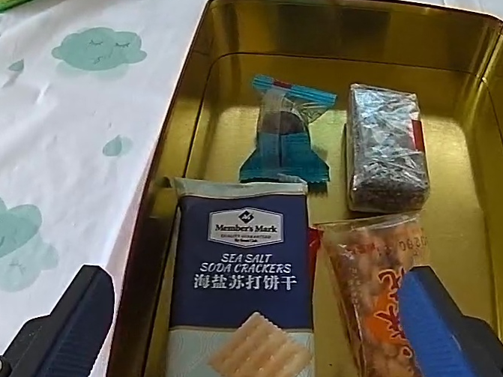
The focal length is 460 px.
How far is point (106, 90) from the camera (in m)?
0.277
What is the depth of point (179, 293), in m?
0.168
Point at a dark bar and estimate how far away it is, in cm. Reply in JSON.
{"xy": [387, 156], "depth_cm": 20.6}
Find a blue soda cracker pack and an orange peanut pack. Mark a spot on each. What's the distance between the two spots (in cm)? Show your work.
Blue soda cracker pack: at (245, 234), depth ≈ 18.3 cm
Orange peanut pack: at (372, 279), depth ≈ 18.0 cm
Difference across the image ≈ 5.5 cm
Depth difference = 18.3 - 18.0 = 0.3 cm
Straight-line distance = sqrt(difference across the image^2 + depth difference^2) = sqrt(5.5^2 + 0.3^2) = 5.5 cm
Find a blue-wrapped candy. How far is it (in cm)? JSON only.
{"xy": [282, 130], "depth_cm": 22.3}
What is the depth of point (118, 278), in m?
0.204
